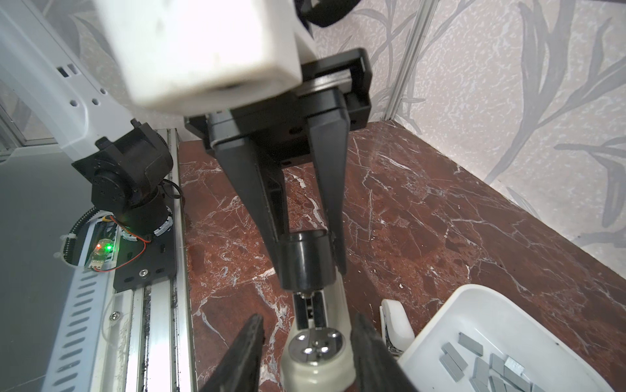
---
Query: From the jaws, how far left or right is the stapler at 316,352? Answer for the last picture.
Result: 0.6 cm right to line up with the stapler at 316,352.
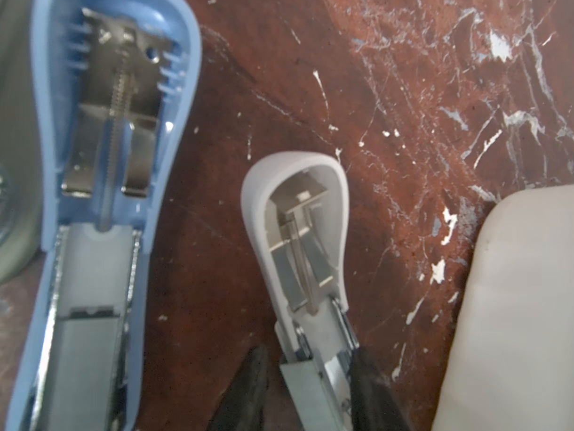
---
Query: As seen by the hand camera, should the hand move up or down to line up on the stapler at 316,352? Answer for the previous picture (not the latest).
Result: I'd say down.
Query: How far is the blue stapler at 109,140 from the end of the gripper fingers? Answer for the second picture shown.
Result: roughly 7.6 cm
